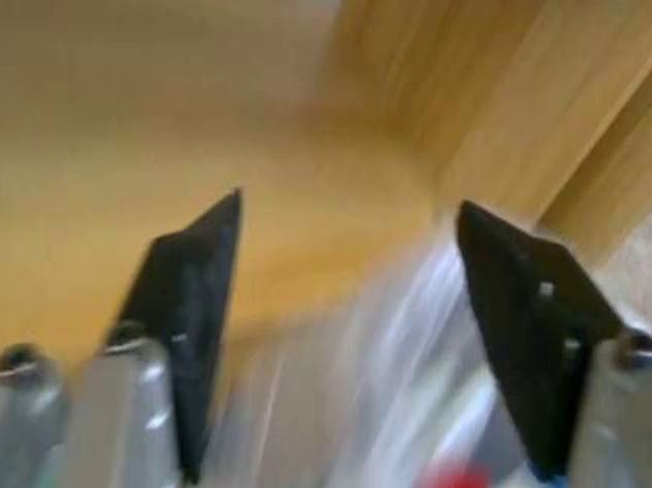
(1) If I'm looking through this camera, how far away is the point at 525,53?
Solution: Relative to the camera, the point at 525,53 sits at a depth of 0.488 metres.
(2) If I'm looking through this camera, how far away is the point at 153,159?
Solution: Relative to the camera, the point at 153,159 sits at a depth of 0.442 metres.
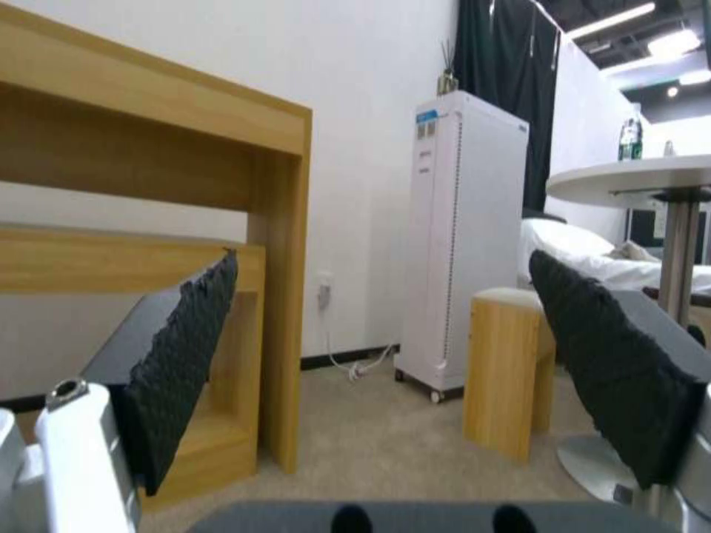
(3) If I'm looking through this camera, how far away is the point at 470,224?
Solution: Relative to the camera, the point at 470,224 sits at a depth of 1.559 metres.
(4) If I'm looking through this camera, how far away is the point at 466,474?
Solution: Relative to the camera, the point at 466,474 sits at a depth of 1.105 metres.
